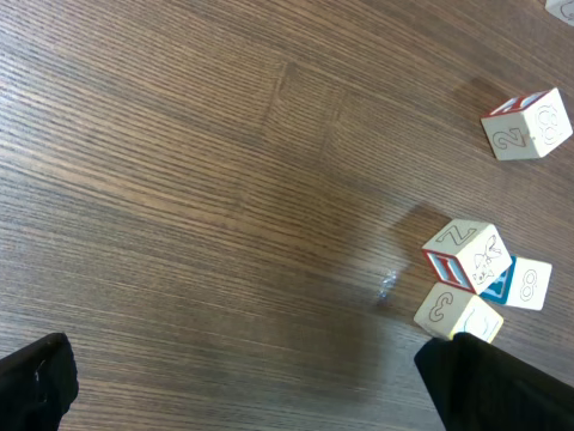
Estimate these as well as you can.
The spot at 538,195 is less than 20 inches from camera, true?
yes
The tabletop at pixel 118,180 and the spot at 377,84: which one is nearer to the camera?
the tabletop at pixel 118,180
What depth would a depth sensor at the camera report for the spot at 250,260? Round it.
approx. 8 inches
